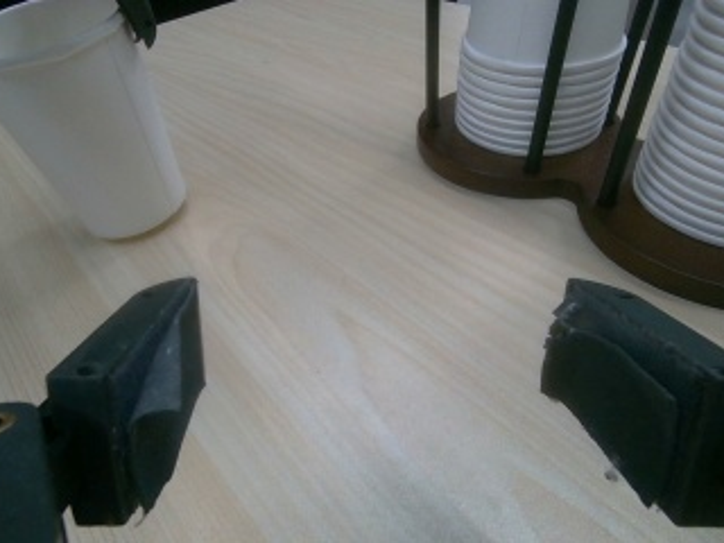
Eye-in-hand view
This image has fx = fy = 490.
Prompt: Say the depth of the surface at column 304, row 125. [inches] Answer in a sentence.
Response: Looking through the camera, the surface at column 304, row 125 is about 12.2 in away.

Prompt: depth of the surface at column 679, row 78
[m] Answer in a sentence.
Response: The z-distance from the camera to the surface at column 679, row 78 is 0.185 m.

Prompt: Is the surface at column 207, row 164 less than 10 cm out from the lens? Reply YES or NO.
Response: NO

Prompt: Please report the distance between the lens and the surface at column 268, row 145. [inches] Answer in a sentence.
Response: The distance from the camera to the surface at column 268, row 145 is 11.5 in.

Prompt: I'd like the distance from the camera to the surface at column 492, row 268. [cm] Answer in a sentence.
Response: The surface at column 492, row 268 has a depth from the camera of 20.8 cm.

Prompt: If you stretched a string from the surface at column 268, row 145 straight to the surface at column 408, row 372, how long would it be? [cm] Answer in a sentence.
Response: distance from the surface at column 268, row 145 to the surface at column 408, row 372 is roughly 17.8 cm

